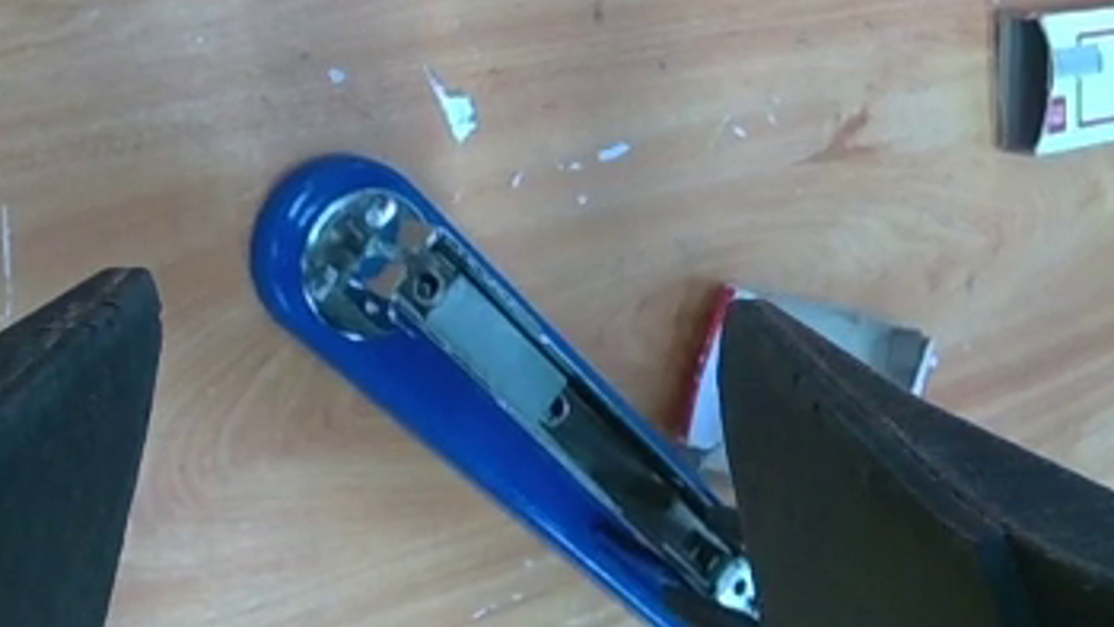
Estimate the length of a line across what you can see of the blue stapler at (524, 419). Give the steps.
Physical span ≈ 3.3 cm
Edge pixels: (472, 478), (581, 358)
Apparent span = sqrt((581 - 472)^2 + (478 - 358)^2) = 162 px
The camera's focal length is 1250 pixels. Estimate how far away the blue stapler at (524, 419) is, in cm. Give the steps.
Distance from the camera = focal length * physical span / apparent span = 1250 * 3.3 / 162 = 25.5 cm
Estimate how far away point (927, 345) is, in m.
0.320
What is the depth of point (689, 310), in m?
0.293
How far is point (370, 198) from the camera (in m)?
0.233
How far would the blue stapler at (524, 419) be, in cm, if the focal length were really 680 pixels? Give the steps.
Distance from the camera = focal length * physical span / apparent span = 680 * 3.3 / 162 = 13.9 cm
